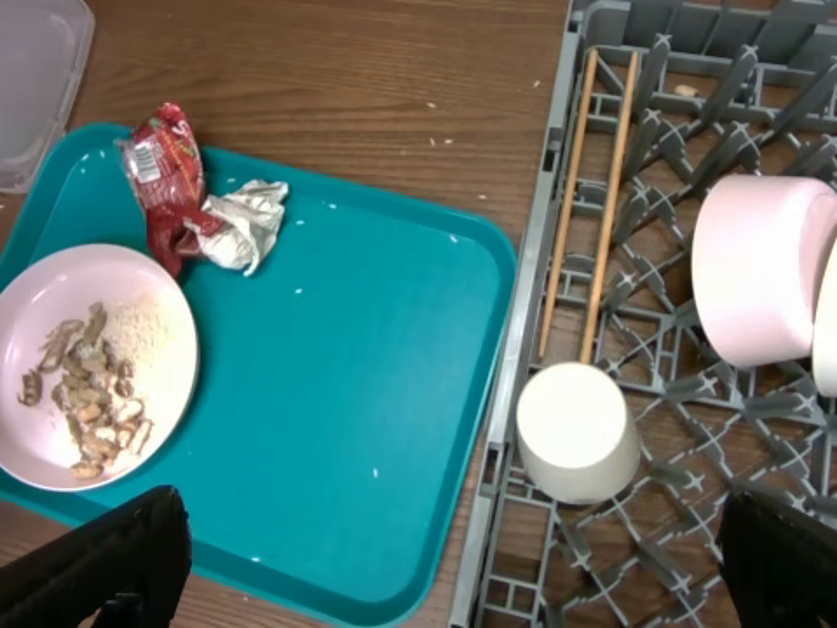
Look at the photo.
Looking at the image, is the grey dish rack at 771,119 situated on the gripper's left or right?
right
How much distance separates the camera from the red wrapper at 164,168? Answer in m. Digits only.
0.442
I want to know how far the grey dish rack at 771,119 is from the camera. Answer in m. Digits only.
0.416
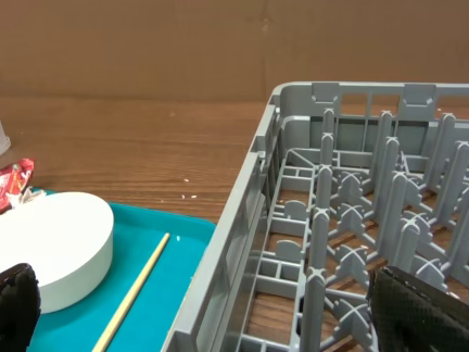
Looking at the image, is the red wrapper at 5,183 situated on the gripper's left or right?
left
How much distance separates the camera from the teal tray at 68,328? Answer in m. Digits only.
0.276
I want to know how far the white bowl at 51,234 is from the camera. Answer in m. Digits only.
0.307
